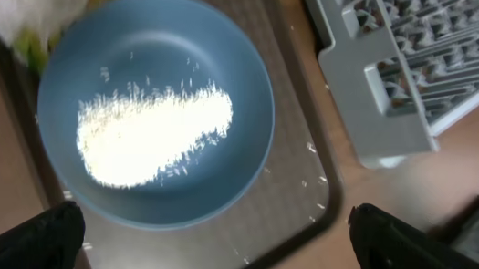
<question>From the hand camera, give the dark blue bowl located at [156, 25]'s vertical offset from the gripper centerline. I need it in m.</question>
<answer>0.024 up</answer>
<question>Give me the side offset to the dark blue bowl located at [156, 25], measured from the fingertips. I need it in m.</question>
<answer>0.057 to the left</answer>
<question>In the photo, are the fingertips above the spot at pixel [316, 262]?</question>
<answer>yes</answer>
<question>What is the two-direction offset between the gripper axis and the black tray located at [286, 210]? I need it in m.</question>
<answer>0.081 to the right, 0.176 down</answer>
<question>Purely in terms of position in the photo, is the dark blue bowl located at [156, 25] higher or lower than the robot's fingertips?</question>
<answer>higher</answer>
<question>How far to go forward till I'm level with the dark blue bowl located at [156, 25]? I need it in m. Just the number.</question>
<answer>0.220</answer>
